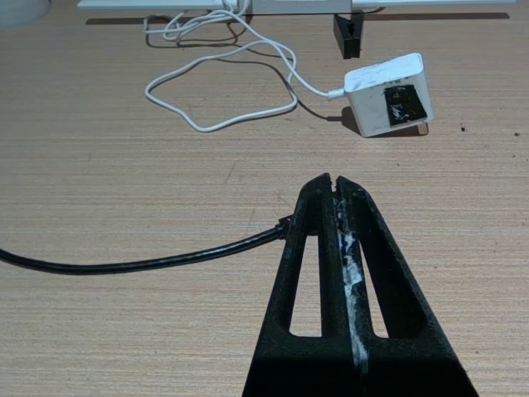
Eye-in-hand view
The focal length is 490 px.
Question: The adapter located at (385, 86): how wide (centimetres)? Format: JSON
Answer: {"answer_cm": 5.8}

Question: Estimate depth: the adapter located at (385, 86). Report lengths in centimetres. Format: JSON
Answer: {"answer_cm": 36.0}

